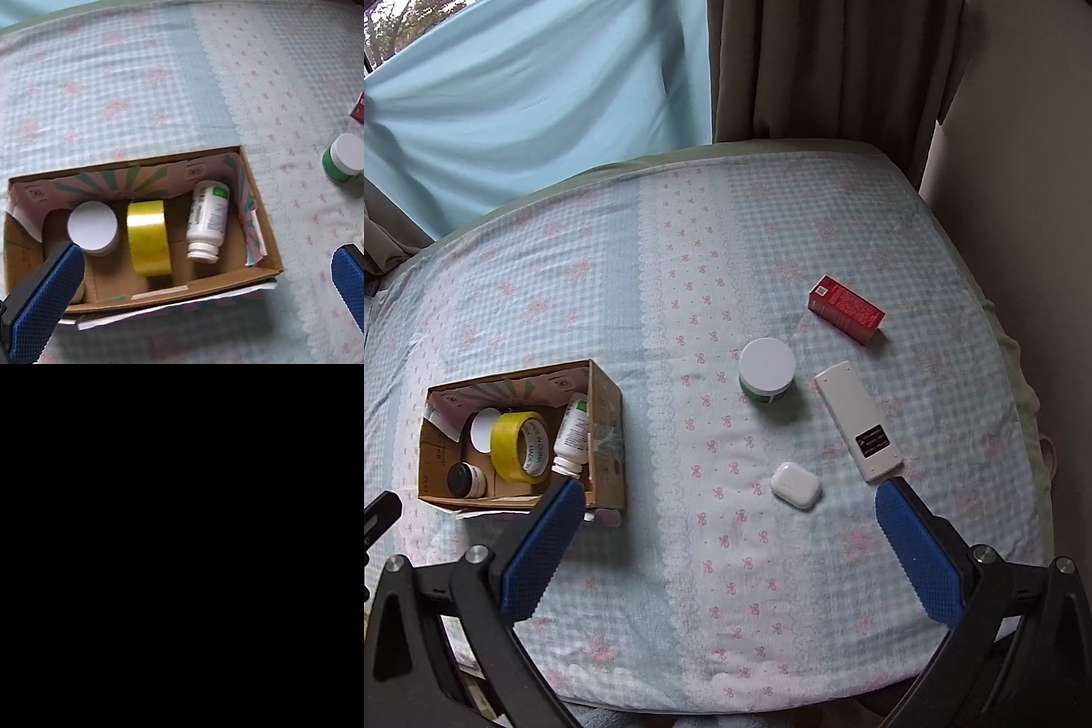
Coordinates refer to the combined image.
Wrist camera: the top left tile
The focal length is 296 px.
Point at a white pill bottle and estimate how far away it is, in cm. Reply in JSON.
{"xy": [207, 218], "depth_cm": 38.0}
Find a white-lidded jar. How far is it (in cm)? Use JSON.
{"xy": [92, 228], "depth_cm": 36.5}
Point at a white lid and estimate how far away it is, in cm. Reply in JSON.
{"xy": [348, 158], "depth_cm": 44.1}
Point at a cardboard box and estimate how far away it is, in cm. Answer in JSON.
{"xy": [260, 220], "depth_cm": 34.0}
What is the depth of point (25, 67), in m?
0.550
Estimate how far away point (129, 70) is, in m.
0.560
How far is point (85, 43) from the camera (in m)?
0.592
